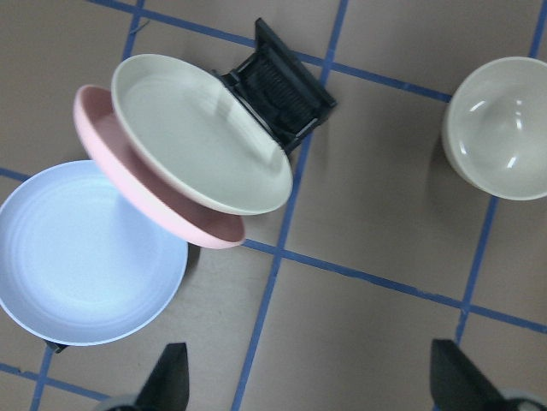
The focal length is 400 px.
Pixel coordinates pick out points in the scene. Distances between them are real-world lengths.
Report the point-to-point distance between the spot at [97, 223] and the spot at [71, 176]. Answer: Approximately 5.9 cm
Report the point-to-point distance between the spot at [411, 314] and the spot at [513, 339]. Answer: Approximately 13.3 cm
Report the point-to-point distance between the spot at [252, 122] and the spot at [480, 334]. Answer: Approximately 38.5 cm
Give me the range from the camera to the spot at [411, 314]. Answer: Approximately 49.5 cm
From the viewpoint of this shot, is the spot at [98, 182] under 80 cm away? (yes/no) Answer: Yes
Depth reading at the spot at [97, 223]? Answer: Approximately 46.4 cm
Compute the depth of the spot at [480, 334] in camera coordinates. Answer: Approximately 49.6 cm
